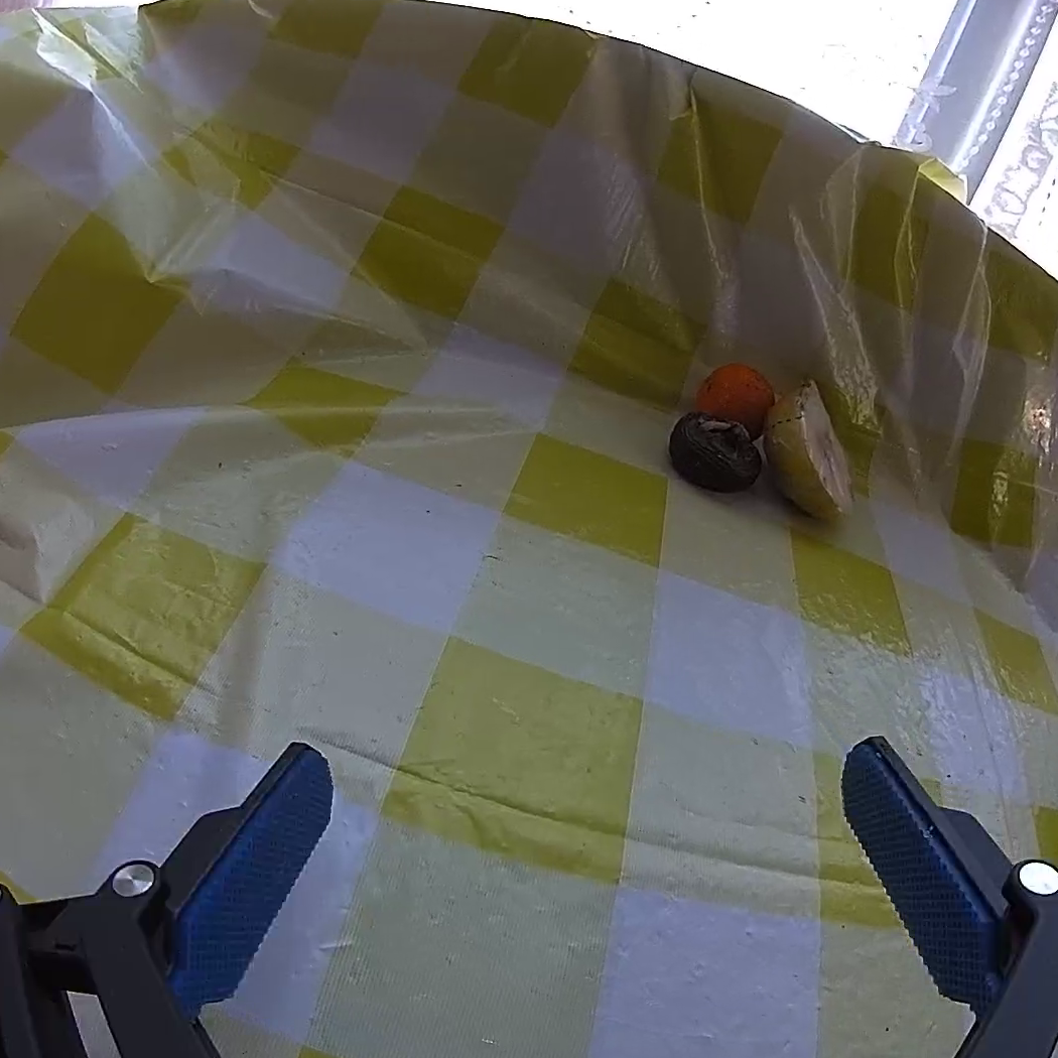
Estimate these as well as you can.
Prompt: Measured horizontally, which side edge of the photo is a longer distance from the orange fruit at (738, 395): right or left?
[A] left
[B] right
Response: A

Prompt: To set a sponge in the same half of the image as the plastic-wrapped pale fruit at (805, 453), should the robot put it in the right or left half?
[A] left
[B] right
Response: B

